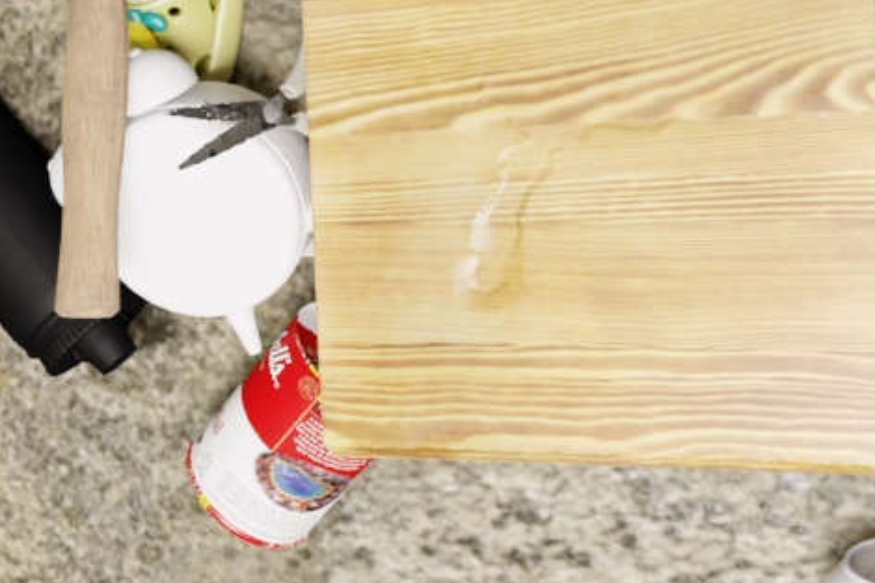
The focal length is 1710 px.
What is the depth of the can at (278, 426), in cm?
97.4
